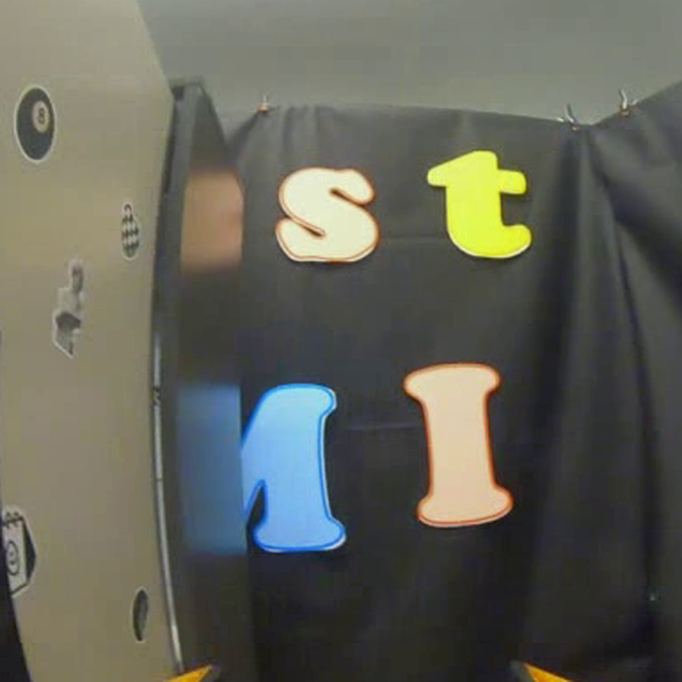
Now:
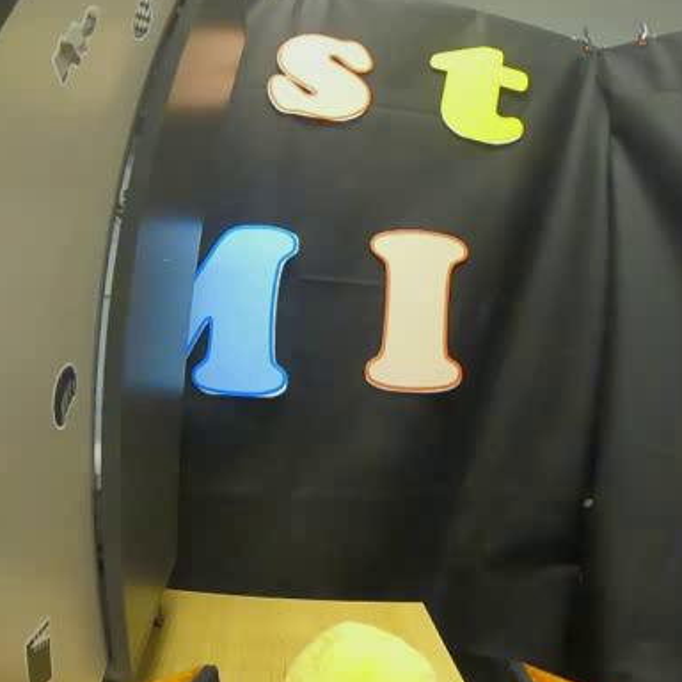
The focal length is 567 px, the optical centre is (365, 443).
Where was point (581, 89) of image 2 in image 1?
[578, 179]
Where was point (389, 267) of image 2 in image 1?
[426, 406]
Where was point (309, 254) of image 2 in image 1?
[347, 406]
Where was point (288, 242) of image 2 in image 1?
[325, 397]
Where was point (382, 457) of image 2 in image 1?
[445, 589]
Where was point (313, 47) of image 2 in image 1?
[312, 182]
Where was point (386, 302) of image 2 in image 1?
[428, 442]
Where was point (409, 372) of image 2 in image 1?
[460, 506]
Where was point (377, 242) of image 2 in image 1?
[410, 383]
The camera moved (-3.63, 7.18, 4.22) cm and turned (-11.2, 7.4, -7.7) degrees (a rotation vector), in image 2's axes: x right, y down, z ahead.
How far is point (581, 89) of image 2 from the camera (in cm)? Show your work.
In image 1: (578, 179)
Lens distortion: too large to triangulate
Estimated depth ≈ 87.3 cm
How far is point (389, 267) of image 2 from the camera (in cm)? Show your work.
In image 1: (426, 406)
Lens distortion: too large to triangulate
Estimated depth ≈ 88.5 cm
